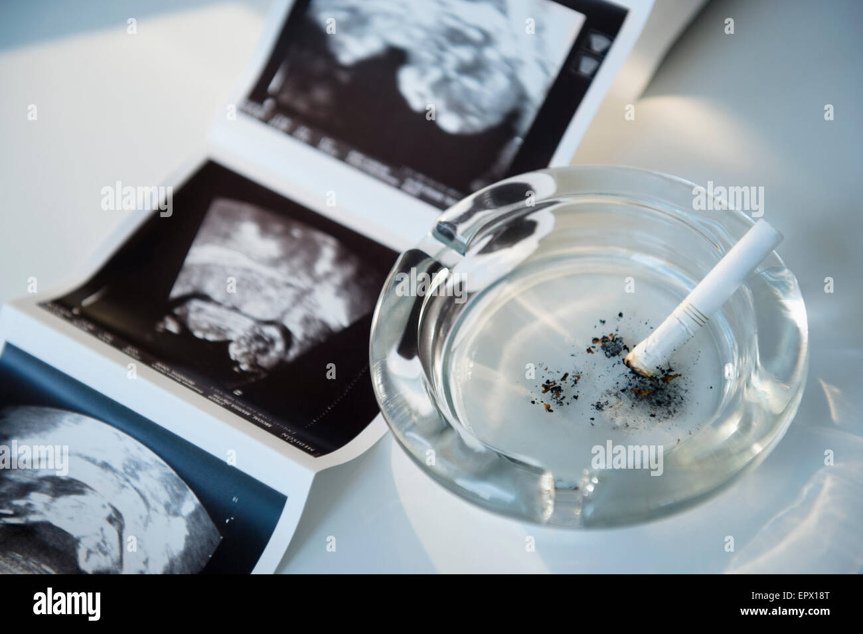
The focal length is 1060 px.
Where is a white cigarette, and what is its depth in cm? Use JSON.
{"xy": [704, 299], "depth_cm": 25.3}
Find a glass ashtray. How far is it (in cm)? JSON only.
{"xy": [563, 342], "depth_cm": 28.4}
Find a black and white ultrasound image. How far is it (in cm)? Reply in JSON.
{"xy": [246, 308], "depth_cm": 30.8}
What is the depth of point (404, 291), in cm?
26.9
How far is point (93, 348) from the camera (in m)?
0.297
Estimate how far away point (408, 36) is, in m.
0.325
